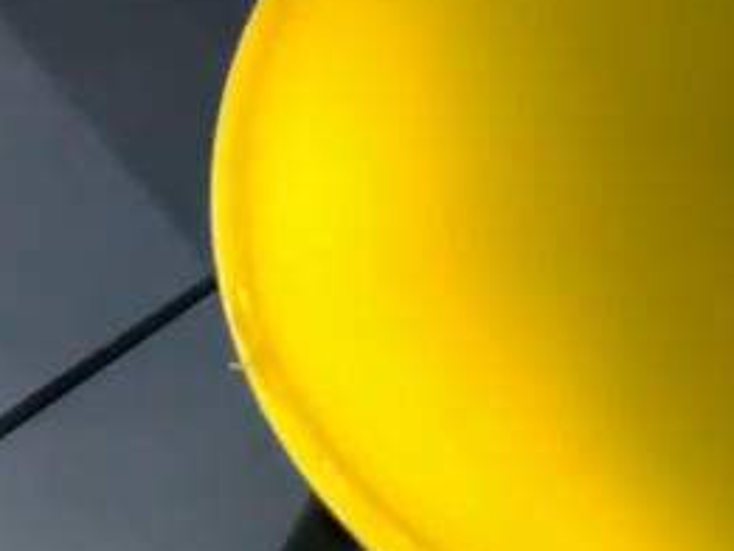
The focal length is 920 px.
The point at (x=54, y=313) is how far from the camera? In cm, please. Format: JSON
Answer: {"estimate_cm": 30.3}
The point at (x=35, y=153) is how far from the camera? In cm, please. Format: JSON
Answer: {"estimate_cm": 33.4}
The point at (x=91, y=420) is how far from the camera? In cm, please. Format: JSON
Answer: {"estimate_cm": 28.3}
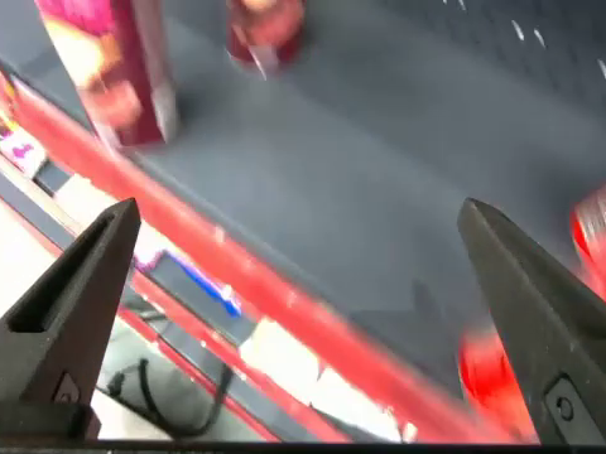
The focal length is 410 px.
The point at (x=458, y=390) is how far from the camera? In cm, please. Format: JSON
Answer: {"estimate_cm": 25.3}
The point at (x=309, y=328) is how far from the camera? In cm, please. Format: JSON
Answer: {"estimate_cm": 27.5}
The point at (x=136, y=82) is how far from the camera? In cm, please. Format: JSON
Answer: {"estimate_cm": 24.9}
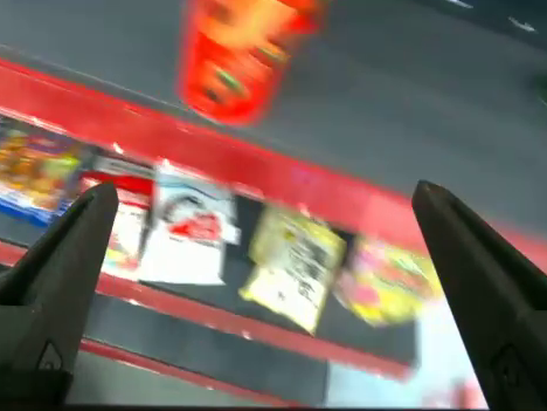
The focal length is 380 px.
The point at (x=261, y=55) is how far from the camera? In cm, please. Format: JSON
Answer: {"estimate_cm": 23.3}
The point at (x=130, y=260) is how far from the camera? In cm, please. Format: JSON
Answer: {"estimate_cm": 61.8}
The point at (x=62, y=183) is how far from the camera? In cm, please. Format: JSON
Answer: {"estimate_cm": 62.9}
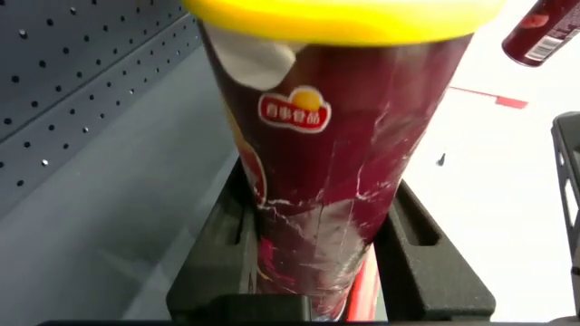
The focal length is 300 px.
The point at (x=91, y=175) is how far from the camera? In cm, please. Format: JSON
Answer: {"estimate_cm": 27.9}
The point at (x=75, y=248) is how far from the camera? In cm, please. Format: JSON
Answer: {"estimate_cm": 23.2}
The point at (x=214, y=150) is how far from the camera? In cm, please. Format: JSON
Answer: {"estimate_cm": 30.1}
